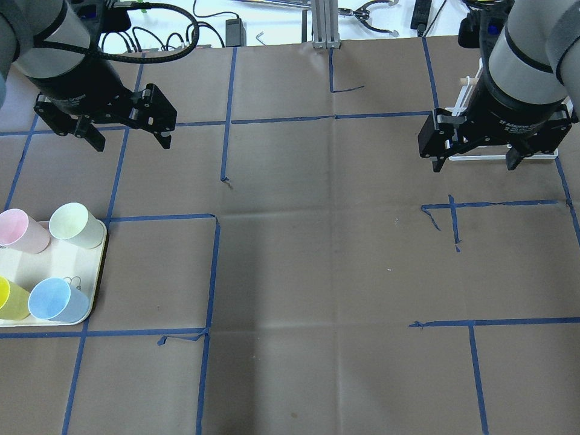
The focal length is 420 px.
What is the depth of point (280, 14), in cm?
123.8
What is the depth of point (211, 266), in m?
0.85
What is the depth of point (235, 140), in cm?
97.3
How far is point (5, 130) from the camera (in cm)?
103.5
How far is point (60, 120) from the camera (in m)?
0.53
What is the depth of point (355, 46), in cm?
106.7
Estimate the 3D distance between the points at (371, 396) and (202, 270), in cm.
40.0
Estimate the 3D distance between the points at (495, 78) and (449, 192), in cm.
54.3
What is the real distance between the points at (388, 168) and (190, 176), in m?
0.44
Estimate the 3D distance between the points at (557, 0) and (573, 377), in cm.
68.6
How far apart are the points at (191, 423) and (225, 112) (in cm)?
66.5
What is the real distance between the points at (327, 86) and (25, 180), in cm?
72.6
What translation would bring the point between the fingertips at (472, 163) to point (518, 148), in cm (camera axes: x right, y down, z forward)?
2.8, -0.7, -6.7
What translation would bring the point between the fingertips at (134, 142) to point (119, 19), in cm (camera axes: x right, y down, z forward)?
3.3, -11.7, -10.8
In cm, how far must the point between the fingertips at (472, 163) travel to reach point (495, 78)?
18.3
